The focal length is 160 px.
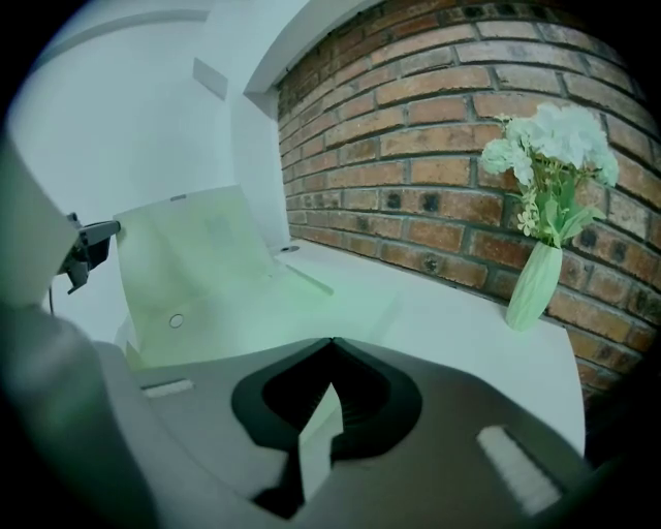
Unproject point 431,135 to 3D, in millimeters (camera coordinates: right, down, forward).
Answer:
(172, -223, 200)

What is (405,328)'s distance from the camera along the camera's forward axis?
19.5cm

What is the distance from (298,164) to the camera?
1.621 ft

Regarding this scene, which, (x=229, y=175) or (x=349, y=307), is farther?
(x=229, y=175)

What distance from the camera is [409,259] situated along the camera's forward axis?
1.041ft

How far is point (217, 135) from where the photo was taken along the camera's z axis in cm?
45.6

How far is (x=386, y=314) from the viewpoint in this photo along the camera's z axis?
22.2 centimetres

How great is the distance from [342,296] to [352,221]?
217 millimetres

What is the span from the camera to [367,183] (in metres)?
0.333

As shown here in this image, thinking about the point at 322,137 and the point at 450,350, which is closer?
the point at 450,350

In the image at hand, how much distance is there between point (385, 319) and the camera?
0.698 feet

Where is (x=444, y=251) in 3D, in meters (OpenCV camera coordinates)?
(0.211, -0.022, 0.256)

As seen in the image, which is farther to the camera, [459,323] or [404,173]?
[404,173]

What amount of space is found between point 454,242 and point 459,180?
0.108 meters

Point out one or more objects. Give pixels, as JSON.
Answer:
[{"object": "raised cover", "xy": [197, 259]}]

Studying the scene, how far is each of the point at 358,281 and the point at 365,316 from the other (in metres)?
0.098

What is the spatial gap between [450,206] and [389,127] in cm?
19.7

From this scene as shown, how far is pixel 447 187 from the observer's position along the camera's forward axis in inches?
8.51
